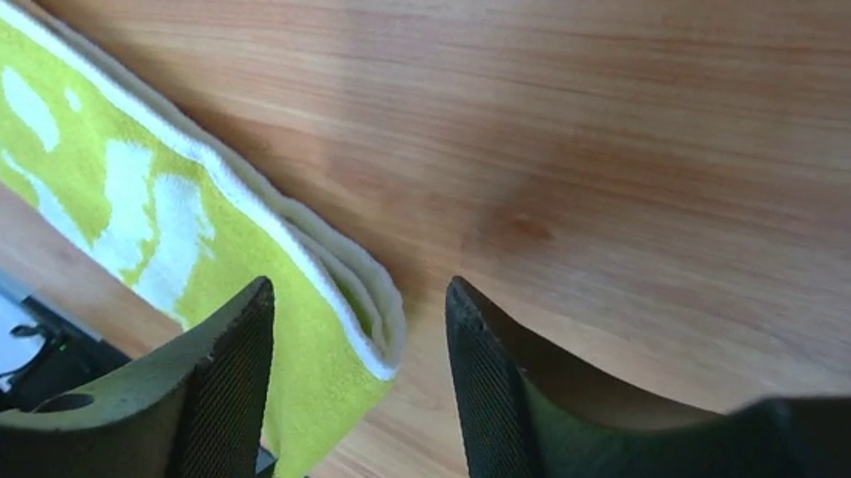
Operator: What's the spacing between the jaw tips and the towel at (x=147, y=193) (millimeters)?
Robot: 105 mm
